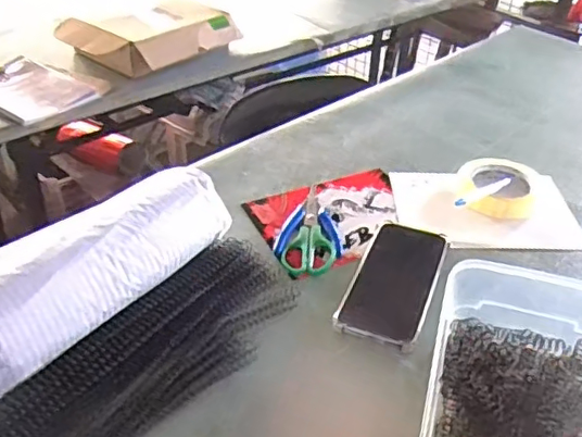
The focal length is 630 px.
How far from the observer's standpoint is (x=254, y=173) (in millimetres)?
835

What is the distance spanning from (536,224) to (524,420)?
31.8cm

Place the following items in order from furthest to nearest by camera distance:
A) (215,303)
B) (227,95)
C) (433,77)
(227,95)
(433,77)
(215,303)

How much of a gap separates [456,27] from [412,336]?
174.7 cm

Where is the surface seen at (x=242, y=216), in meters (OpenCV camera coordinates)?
(-0.056, -0.002, 0.742)

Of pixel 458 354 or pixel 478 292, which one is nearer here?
pixel 458 354

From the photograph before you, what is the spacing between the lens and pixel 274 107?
1498 mm

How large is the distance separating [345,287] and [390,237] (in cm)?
9.3

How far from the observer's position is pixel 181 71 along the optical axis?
56.07 inches

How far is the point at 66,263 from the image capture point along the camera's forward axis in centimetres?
53.8

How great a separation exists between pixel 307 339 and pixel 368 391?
2.98 inches

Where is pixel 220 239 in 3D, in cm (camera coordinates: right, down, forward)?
(-7.3, 2.2, 67.1)

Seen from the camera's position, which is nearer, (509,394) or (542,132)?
(509,394)

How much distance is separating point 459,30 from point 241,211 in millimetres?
1604

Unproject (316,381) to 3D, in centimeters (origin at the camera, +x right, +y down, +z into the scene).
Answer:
(2.3, 14.1, 55.7)

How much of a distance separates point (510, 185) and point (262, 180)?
1.045 ft

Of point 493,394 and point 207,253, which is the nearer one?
point 493,394

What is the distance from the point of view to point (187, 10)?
1601mm

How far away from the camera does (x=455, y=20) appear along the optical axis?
208.9 cm

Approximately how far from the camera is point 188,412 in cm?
52.7

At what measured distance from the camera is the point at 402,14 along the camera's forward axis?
6.080 feet

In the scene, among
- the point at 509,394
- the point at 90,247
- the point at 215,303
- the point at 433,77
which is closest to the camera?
the point at 509,394

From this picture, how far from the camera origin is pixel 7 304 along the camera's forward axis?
50.0cm
